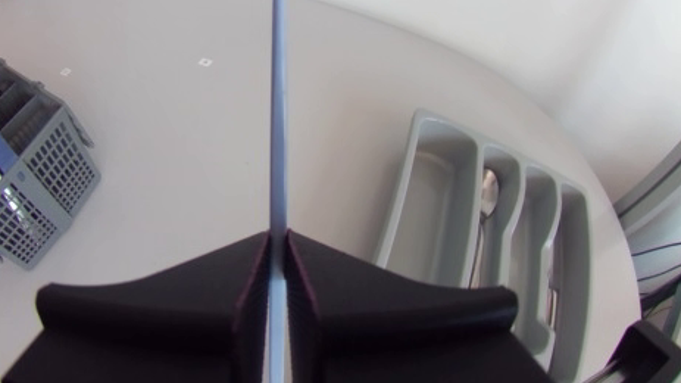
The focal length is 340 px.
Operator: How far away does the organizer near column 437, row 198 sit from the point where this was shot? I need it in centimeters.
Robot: 38.8 cm
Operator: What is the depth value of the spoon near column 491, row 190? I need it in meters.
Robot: 0.384 m
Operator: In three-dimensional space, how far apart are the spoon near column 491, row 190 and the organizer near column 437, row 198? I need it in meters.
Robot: 0.072 m
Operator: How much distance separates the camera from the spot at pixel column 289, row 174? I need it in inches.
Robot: 14.2 in
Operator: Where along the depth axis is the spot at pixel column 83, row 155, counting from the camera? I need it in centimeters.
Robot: 25.4 cm
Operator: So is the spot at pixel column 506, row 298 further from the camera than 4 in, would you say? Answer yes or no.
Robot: No
